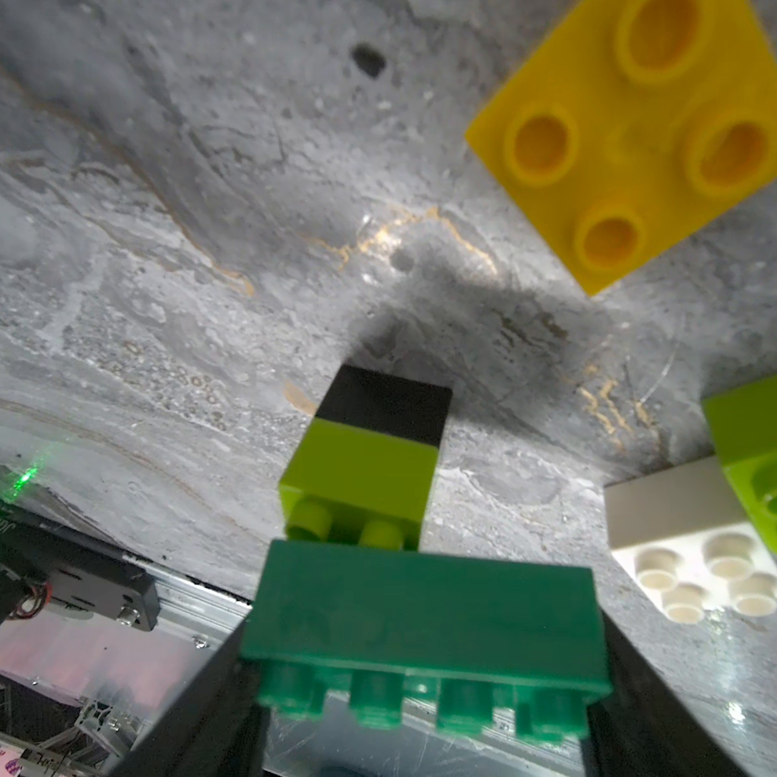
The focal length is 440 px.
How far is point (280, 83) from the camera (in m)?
0.08
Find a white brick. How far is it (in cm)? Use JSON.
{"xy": [692, 538], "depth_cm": 10.2}
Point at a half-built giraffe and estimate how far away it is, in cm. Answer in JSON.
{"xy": [364, 464], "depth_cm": 9.3}
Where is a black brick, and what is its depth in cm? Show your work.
Pixel: (384, 403)
Endpoints: (328, 389), (447, 418)
Span in pixels = sqrt((447 - 328)^2 + (418 - 389)^2) = 122 px
Actual span: about 3.0 cm
Distance = focal length * actual span / span in pixels = 440 * 3.0 / 122 = 10.8 cm
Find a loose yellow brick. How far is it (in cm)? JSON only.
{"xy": [642, 134], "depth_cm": 5.6}
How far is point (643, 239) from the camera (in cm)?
6.3
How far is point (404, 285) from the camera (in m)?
0.10
